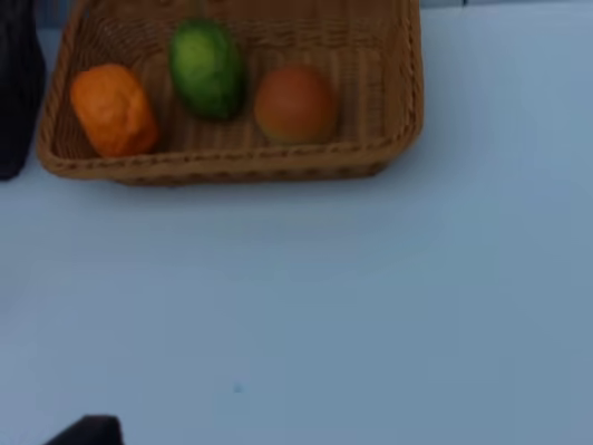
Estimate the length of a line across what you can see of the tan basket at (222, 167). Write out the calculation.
Physical size ≈ 29.6 cm
Edge pixels: (48, 92), (423, 92)
Size in the image = 423 - 48 = 375 px
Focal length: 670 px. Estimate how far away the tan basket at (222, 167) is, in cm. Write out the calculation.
Depth = focal length × physical size / size in the image = 670 × 29.6 / 375 = 52.9 cm
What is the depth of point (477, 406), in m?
0.458
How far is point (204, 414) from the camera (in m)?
0.474
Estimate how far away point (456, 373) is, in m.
0.471
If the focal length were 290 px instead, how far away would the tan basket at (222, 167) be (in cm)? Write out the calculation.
Depth = focal length × physical size / size in the image = 290 × 29.6 / 375 = 22.9 cm
